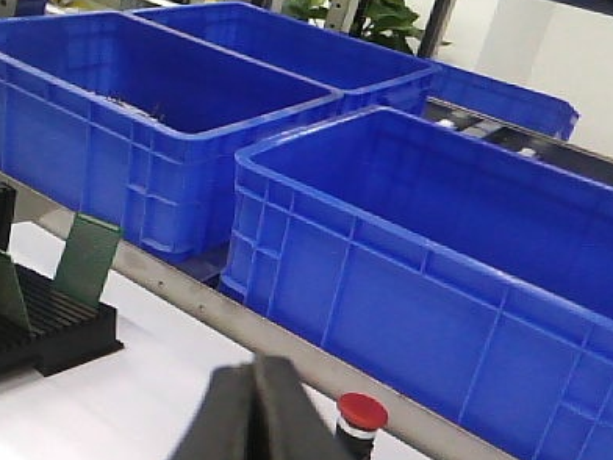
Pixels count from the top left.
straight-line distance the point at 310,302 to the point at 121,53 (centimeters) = 64.7
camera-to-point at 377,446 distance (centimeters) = 67.4
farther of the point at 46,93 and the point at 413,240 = point at 46,93
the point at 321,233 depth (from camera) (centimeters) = 70.0
